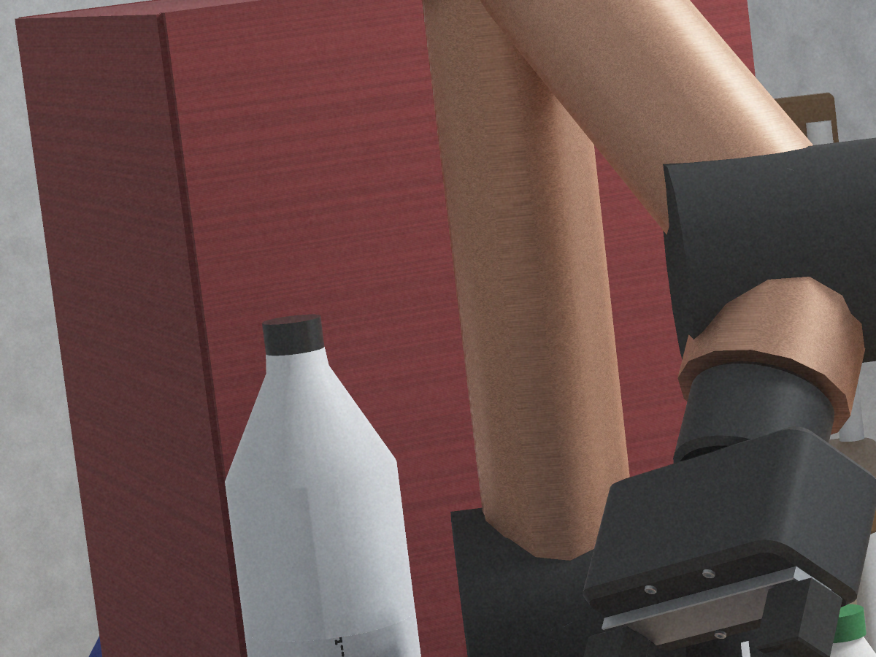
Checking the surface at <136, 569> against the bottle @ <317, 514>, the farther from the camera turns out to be the surface at <136, 569>.
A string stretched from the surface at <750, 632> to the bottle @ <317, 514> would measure 0.8 ft.
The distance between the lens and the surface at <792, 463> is 4.2 ft.
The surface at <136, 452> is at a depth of 6.1 ft.
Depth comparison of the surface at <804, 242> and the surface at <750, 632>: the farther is the surface at <750, 632>.
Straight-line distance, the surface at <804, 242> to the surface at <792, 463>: 0.4 ft.
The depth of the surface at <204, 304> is 5.5 ft.
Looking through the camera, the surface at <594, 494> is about 5.1 ft away.
